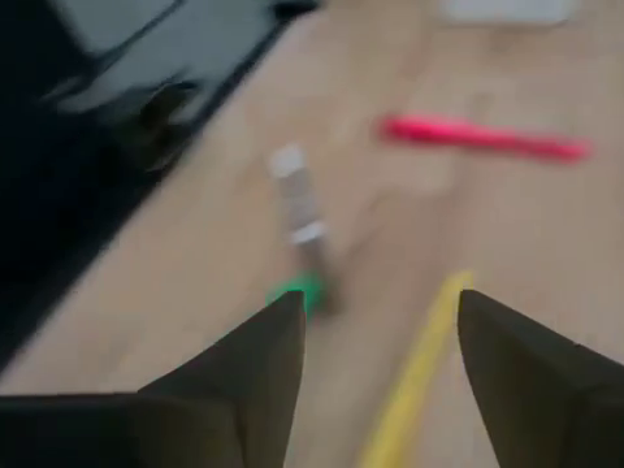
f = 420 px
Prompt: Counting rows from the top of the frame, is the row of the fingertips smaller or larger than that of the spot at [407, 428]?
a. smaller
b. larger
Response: a. smaller

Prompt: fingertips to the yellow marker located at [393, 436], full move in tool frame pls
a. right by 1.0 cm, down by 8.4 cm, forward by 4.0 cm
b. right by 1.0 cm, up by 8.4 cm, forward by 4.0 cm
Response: a. right by 1.0 cm, down by 8.4 cm, forward by 4.0 cm

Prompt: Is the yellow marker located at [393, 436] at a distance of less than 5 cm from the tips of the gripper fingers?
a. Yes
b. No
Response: b. No

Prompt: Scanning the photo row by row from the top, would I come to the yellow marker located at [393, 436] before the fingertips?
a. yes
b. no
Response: b. no

